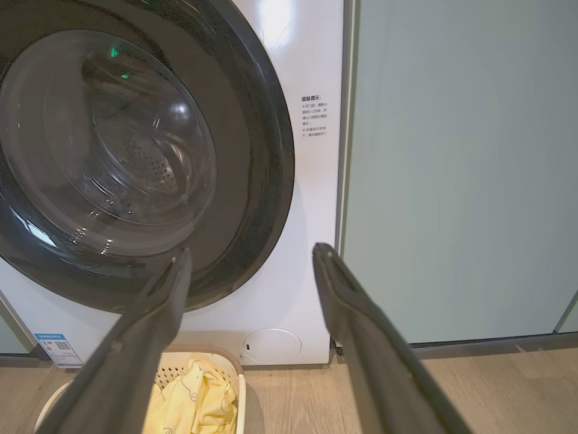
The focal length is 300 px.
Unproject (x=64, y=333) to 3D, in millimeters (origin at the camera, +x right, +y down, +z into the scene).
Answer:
(-439, 230, 522)

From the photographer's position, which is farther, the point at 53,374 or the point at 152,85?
the point at 53,374

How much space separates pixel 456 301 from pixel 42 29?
27.14 inches

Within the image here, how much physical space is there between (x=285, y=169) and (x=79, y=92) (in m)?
0.27

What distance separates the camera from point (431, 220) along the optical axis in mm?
436

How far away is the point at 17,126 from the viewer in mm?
339

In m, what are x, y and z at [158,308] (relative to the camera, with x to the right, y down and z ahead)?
(-0.034, 0.024, 0.073)

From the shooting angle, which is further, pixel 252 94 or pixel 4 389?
pixel 4 389

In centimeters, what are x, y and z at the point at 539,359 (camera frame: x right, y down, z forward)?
(51.7, 29.5, 64.9)

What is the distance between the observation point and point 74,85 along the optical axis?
32.6 centimetres

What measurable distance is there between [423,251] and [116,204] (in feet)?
1.51

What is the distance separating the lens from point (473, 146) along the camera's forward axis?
38.5cm

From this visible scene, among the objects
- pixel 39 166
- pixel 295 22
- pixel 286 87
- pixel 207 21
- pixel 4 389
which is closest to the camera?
pixel 207 21

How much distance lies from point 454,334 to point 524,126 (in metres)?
0.38

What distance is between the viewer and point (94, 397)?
5.2 cm

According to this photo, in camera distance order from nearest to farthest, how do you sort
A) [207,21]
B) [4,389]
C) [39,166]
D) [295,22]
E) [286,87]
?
[207,21] → [295,22] → [286,87] → [39,166] → [4,389]

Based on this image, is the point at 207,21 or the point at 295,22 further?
the point at 295,22

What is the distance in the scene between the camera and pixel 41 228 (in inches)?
15.34

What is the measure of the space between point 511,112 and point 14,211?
0.66 metres

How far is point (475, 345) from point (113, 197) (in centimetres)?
72.1

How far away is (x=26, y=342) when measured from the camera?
21.74 inches

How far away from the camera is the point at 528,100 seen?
0.36 meters

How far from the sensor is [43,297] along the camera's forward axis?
0.47m
